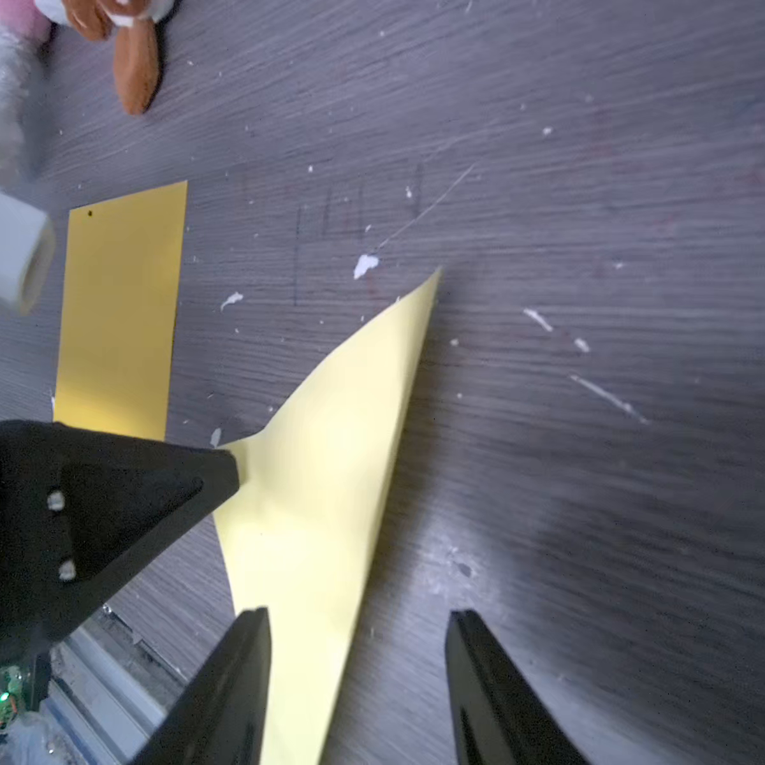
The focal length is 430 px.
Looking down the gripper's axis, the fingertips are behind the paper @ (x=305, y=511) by 63 millimetres.
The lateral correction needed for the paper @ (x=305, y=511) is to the left.
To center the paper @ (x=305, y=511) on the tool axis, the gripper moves 24 millimetres to the left and 25 millimetres down.
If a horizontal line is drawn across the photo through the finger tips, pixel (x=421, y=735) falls below it.
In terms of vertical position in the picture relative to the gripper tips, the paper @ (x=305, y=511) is further up.
